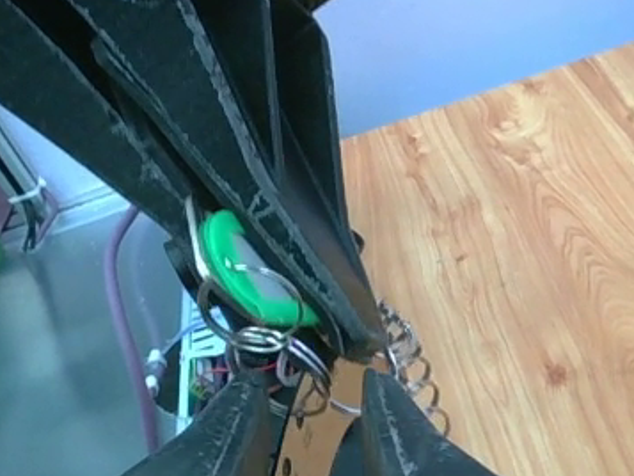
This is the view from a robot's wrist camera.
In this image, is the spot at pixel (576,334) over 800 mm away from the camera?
no
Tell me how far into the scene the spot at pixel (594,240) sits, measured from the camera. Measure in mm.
I'd estimate 529 mm.
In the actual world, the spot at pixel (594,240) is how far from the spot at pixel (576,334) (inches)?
Somewhere around 3.4 in.
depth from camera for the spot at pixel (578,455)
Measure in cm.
40.6 cm from the camera.
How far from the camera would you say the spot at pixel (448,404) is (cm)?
46.0 cm from the camera.
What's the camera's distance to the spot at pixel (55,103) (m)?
0.133 m, roughly.
